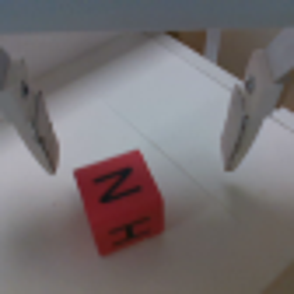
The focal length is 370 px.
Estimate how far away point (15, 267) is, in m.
0.186
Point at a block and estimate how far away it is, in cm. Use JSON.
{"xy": [127, 204], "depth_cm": 15.5}
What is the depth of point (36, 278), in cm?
18.2
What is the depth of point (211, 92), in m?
0.250
